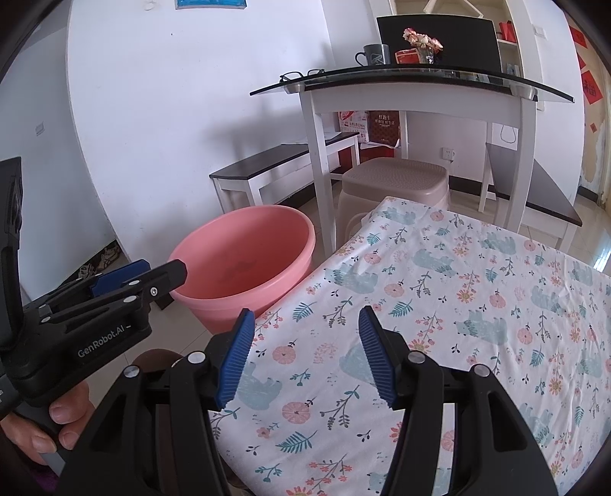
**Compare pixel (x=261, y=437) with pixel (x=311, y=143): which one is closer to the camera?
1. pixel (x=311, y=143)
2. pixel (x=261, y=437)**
2

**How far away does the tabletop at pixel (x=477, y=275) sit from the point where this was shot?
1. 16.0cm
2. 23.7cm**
2

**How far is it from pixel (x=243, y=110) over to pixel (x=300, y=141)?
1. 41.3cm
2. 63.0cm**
1

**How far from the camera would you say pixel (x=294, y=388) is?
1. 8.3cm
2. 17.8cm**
2

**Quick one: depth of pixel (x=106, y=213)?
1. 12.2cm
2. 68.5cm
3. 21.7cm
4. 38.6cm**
2

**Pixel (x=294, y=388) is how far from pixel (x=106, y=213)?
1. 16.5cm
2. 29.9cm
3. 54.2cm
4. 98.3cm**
4

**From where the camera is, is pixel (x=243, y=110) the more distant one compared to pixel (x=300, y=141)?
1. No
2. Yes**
1

